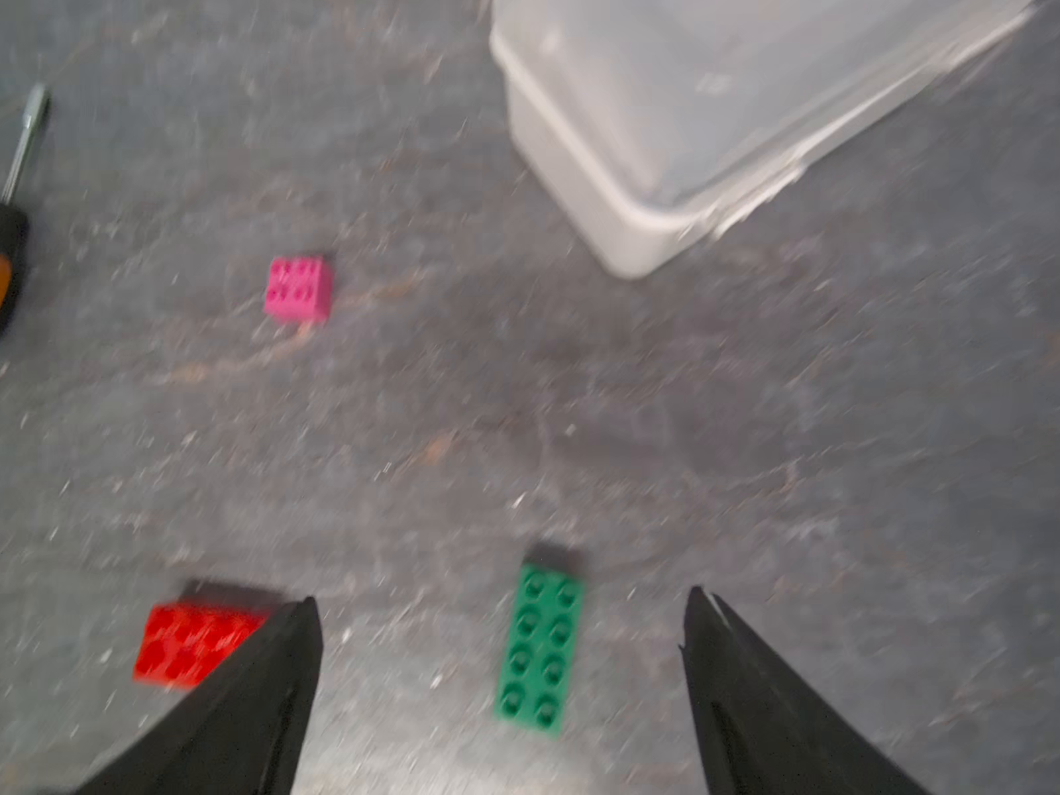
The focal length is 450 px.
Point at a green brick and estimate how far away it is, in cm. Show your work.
Location: (545, 608)
Opposite edges: (507, 643), (573, 655)
Apparent size = sqrt((573 - 507)^2 + (655 - 643)^2) = 67 px
True size ≈ 3.2 cm
Depth = focal length * true size / apparent size = 450 * 3.2 / 67 = 21.5 cm
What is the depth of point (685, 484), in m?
0.25
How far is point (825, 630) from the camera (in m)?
0.23
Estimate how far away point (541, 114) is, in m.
0.24
